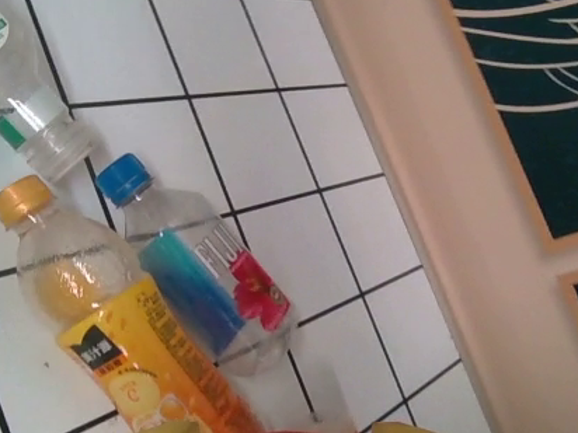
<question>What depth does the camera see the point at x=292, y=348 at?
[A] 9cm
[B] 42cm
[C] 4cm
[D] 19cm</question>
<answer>[B]</answer>
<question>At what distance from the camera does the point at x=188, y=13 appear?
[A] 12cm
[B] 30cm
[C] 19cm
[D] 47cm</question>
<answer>[D]</answer>
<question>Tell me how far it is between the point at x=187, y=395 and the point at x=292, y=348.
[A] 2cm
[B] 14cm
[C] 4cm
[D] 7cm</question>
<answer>[B]</answer>
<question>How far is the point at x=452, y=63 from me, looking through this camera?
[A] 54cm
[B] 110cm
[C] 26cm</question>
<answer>[A]</answer>
